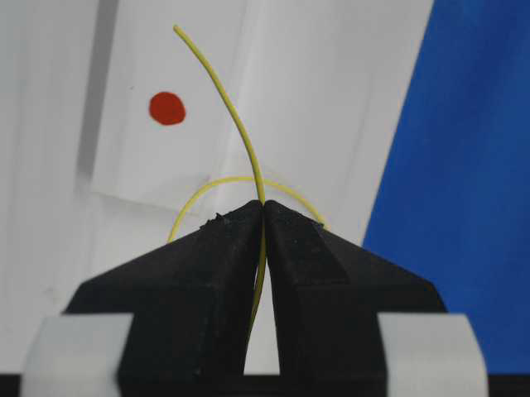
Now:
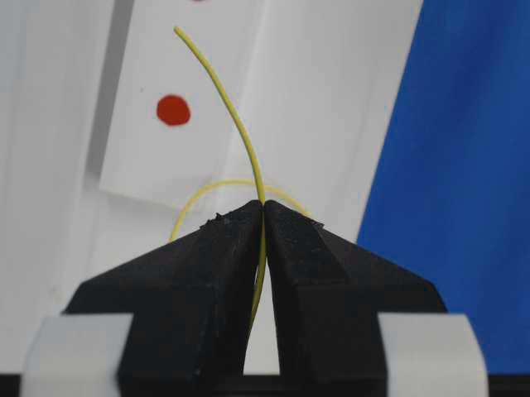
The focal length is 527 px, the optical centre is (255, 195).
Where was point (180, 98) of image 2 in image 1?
[175, 95]
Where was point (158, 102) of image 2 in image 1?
[151, 101]
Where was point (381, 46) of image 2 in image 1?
[390, 35]
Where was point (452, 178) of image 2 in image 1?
[465, 174]
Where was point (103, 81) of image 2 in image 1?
[94, 77]
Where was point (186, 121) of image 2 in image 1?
[181, 120]
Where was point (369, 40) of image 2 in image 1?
[377, 28]
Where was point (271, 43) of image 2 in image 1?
[271, 33]
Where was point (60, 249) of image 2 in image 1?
[55, 251]
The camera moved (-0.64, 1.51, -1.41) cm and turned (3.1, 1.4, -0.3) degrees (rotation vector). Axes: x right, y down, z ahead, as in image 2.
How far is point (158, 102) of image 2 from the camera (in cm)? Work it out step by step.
Match in image 1: (151, 101)
Lens distortion: small
Without the rotation = (151, 101) rotated by (-3.1, -1.4, 0.3) degrees = (139, 129)
Parallax in y = 129 - 102 = 27 px
Pixels from centre = 129 - 195 = -66 px
Depth = (focal length * move down - pixels from centre * move ahead) / parallax = (527 * 1.51 - (-66) * (-1.41)) / 27 = (795.77 - 93.06) / 27 = 702.71 / 27 = 26.0 cm
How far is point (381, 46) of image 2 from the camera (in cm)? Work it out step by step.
Match in image 1: (390, 35)
Lens distortion: small
Without the rotation = (390, 35) rotated by (-3.1, -1.4, 0.3) degrees = (375, 67)
Parallax in y = 67 - 46 = 21 px
Pixels from centre = 67 - 195 = -128 px
Depth = (focal length * move down - pixels from centre * move ahead) / parallax = (527 * 1.51 - (-128) * (-1.41)) / 21 = (795.77 - 180.48) / 21 = 615.29 / 21 = 29.3 cm
